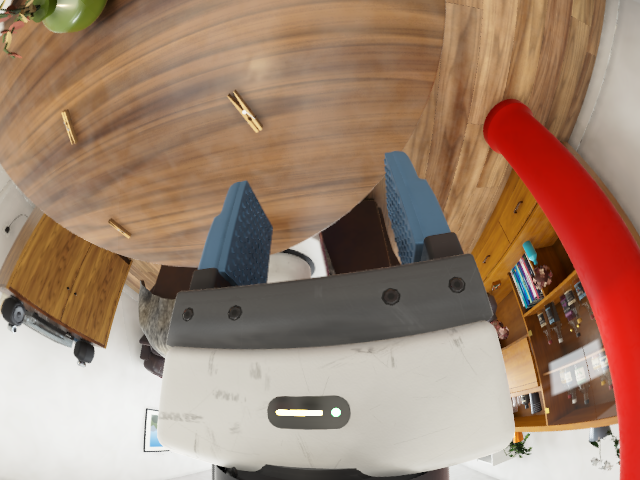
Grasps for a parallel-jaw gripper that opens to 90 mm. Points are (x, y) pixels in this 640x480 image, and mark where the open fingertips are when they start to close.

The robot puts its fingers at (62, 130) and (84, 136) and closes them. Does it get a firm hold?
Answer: Yes

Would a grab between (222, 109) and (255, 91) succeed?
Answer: Yes

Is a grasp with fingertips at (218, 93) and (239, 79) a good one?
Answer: No

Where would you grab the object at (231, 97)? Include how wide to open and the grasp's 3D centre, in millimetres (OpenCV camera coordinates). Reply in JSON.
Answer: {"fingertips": [[235, 116], [256, 104]], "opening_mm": 37, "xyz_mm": [-105, -183, 322]}

